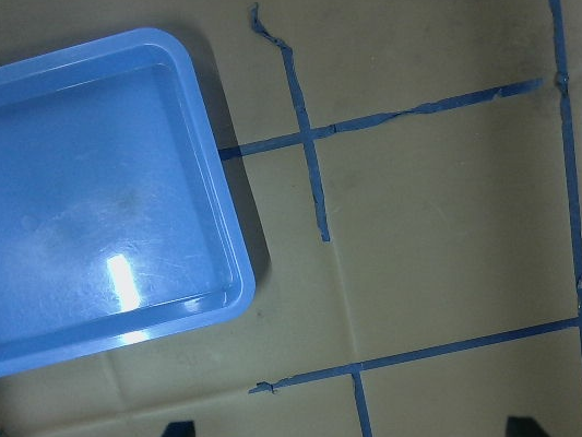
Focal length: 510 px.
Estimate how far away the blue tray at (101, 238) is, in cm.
44.1
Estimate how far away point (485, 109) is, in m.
0.464
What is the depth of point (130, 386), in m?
0.524
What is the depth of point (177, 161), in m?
0.469
